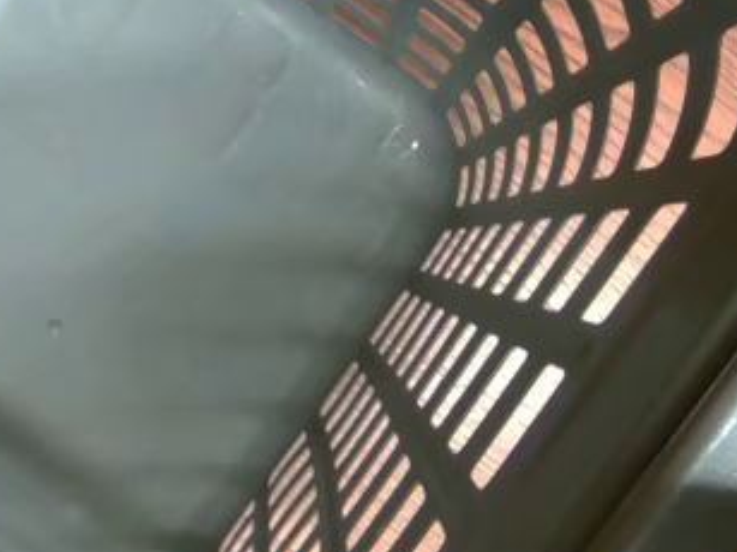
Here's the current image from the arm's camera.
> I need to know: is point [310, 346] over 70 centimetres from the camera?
Nope.
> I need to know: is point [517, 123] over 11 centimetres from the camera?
Yep.
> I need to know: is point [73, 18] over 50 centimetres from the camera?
Nope.
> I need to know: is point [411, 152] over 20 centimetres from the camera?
Yep.
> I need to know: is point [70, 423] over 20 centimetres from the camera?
Yep.
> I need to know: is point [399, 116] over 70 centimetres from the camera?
Nope.
